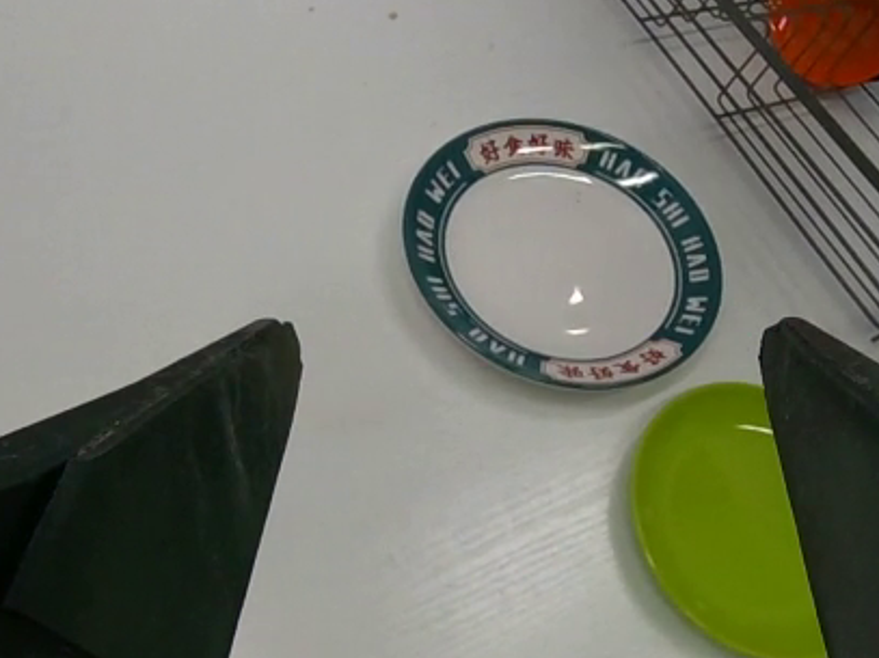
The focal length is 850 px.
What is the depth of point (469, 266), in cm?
49.8
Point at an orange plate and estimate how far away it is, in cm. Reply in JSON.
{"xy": [839, 33], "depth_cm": 67.2}
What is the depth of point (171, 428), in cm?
10.3
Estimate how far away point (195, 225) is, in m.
0.470
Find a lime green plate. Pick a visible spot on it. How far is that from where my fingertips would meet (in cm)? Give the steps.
Where the fingertips would meet: at (530, 333), depth ≈ 14.9 cm
Lime green plate: at (713, 514), depth ≈ 44.8 cm
Forward = object depth − fingertip depth = 44.8 − 14.9 = 29.9 cm
Right of the fingertips ≈ 8.6 cm
Down from the fingertips ≈ 12.9 cm
Total distance = √(forward² + right² + down²) = √(29.9² + 8.6² + 12.9²) = 33.7 cm
